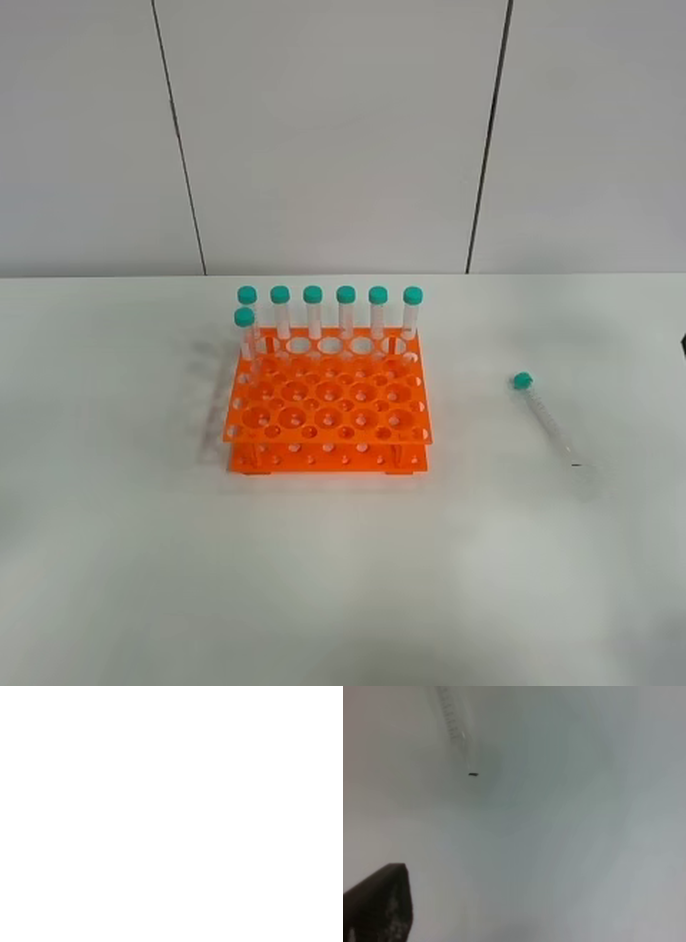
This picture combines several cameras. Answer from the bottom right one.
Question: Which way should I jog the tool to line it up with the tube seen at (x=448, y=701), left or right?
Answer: left

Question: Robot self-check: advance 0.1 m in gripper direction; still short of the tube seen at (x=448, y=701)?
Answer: yep

